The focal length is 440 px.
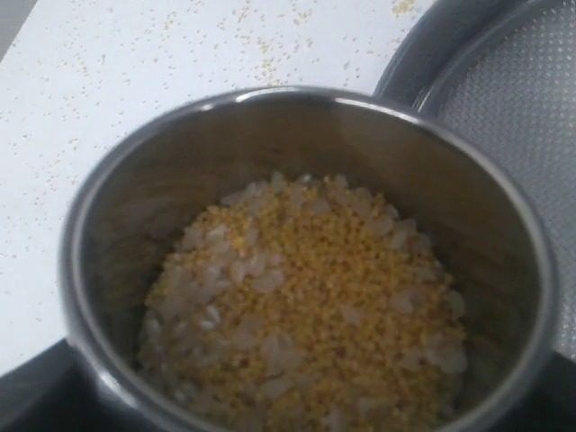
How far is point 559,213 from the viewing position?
0.183 meters

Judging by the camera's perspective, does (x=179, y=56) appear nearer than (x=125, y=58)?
Yes

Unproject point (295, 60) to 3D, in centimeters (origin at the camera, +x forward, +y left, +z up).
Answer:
(27.1, -0.5, 8.3)

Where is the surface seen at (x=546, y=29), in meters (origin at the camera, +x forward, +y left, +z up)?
(0.198, -0.115, 0.074)

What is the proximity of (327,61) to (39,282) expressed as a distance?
290 mm

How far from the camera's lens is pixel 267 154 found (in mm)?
115

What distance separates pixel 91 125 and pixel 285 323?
31.7cm

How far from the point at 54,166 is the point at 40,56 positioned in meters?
0.107

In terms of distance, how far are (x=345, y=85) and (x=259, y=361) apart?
200 millimetres

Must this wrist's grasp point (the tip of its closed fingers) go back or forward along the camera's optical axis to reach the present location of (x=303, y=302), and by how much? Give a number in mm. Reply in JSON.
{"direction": "back", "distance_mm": 24}

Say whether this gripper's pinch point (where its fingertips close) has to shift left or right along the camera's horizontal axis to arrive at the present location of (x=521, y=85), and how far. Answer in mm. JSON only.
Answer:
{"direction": "right", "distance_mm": 103}

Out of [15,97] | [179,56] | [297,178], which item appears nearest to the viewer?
[297,178]

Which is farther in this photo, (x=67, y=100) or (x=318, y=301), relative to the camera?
(x=67, y=100)

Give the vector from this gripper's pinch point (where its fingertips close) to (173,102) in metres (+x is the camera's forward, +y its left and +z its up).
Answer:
(0.196, 0.083, 0.099)

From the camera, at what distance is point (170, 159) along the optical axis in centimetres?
10.0

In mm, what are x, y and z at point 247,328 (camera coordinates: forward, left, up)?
(90, 8, -27)

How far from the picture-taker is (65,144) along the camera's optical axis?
0.368m

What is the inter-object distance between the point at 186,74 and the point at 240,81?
0.157 feet

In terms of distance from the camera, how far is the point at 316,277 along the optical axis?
99 millimetres

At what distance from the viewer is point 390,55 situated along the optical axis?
0.243 m

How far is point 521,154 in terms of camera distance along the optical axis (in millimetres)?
195

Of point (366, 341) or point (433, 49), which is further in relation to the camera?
point (433, 49)

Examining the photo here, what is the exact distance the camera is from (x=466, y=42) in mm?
204

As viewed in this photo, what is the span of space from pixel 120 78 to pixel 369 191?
11.37 inches

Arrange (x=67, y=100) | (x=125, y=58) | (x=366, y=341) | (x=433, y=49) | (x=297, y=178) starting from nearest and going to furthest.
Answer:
(x=366, y=341) → (x=297, y=178) → (x=433, y=49) → (x=125, y=58) → (x=67, y=100)

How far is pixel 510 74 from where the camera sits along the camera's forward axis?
204 mm

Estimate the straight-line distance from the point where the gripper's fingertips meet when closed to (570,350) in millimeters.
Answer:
124
